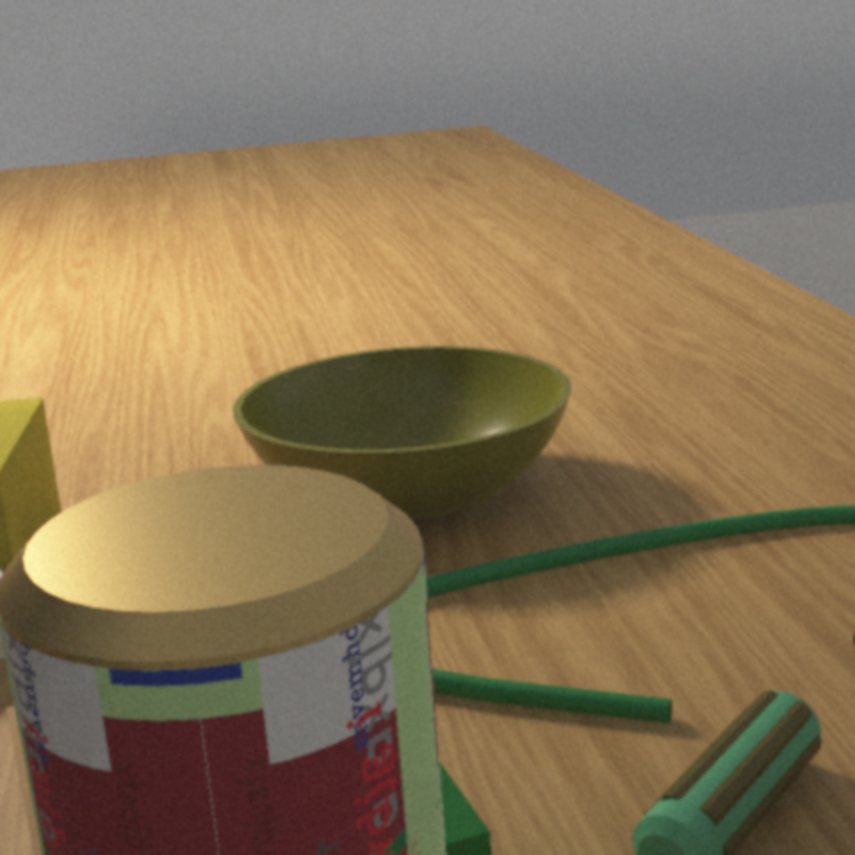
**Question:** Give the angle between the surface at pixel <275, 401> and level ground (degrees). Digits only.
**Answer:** 67

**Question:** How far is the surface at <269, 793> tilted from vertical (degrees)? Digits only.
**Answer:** 0

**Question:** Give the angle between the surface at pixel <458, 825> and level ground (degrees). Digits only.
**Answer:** 0

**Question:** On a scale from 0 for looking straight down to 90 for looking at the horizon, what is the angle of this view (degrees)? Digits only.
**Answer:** 71

